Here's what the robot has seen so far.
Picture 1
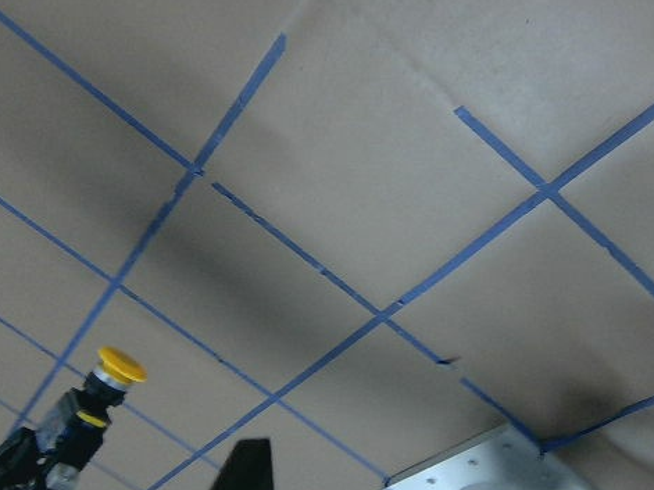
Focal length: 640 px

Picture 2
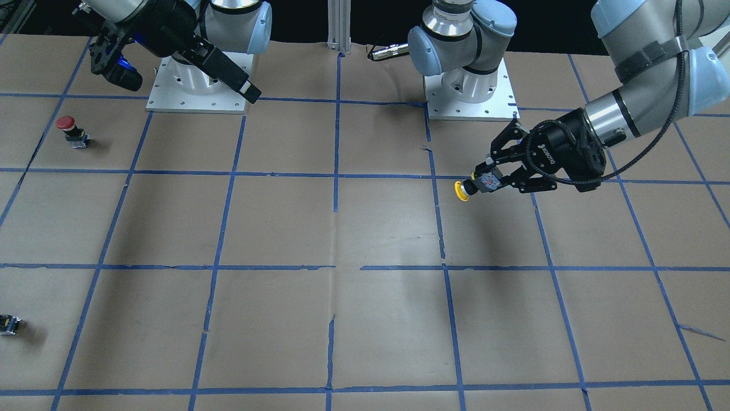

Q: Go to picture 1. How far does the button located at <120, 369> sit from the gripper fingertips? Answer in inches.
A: 17
